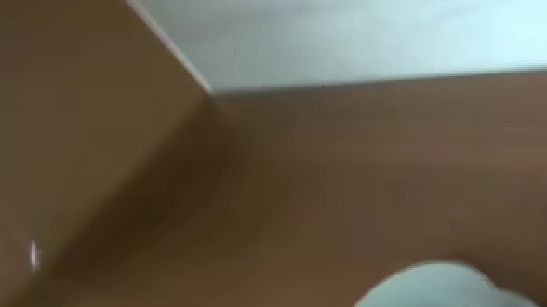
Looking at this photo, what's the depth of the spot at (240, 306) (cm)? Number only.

63.8

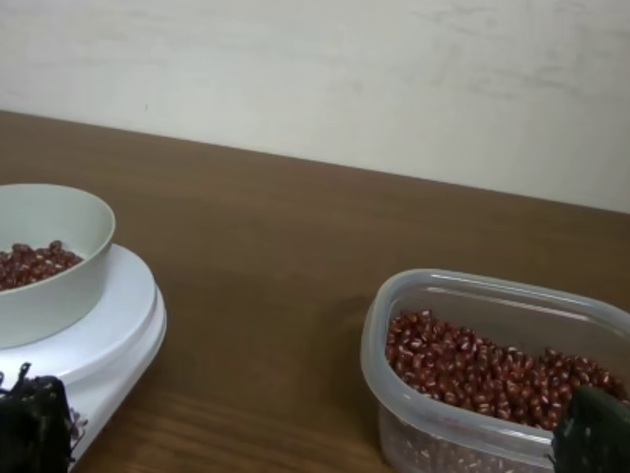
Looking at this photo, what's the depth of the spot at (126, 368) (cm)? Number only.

29.5

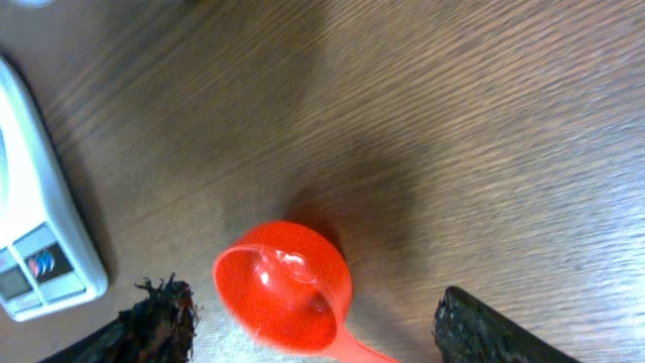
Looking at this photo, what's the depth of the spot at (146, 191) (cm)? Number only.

20.3

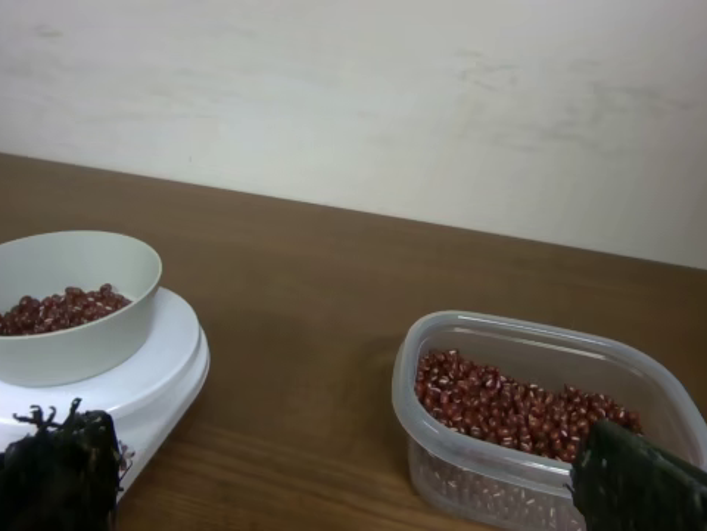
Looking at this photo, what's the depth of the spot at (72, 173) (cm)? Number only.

65.6

